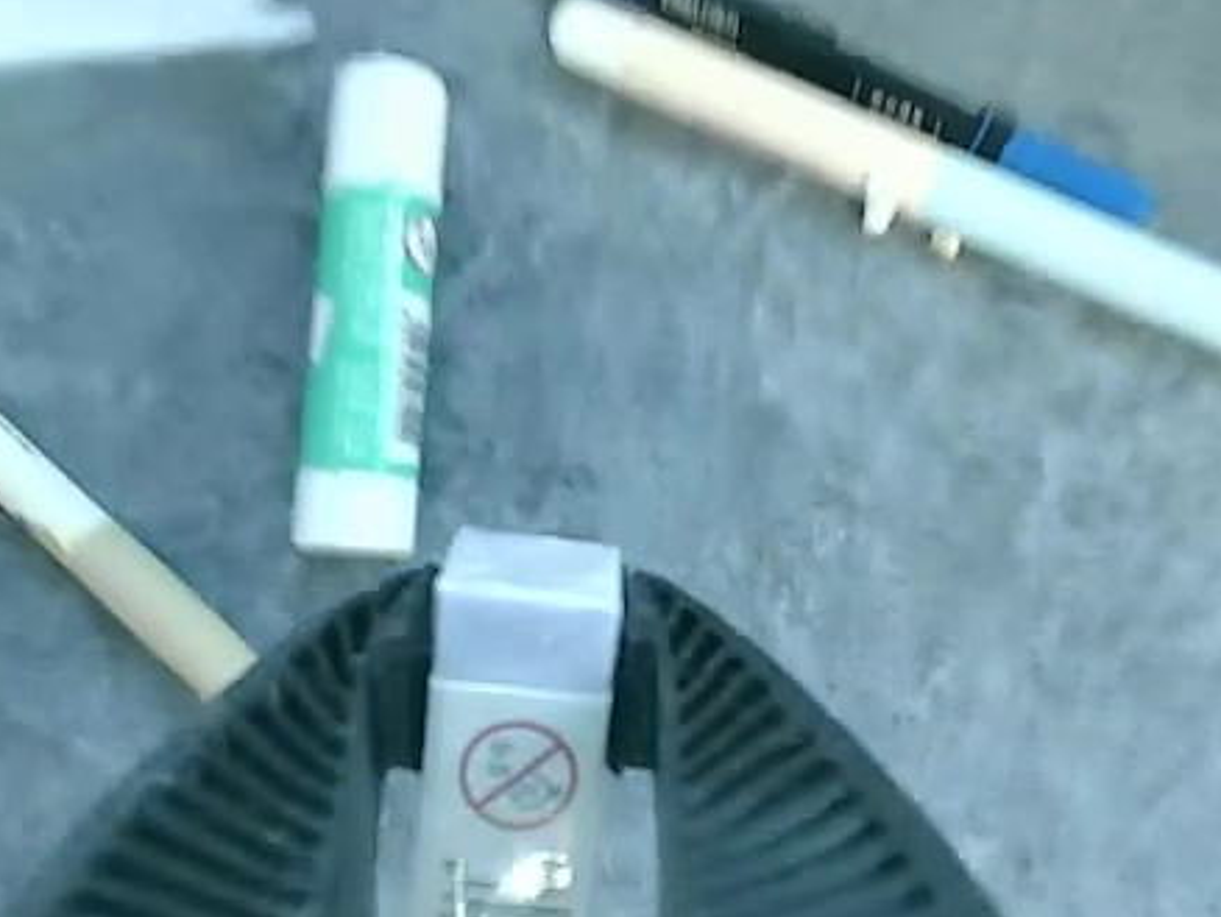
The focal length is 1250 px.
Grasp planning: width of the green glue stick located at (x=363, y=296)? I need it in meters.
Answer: Probably around 0.020 meters.
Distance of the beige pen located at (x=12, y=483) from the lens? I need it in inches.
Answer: Roughly 8.3 inches from the viewpoint.
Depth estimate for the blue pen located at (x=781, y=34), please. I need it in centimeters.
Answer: The camera is 21.8 centimeters from the blue pen located at (x=781, y=34).
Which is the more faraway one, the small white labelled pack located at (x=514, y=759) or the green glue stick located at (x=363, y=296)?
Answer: The green glue stick is the farther one.
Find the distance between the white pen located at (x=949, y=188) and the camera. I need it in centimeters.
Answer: It's roughly 21.2 centimeters from the lens.
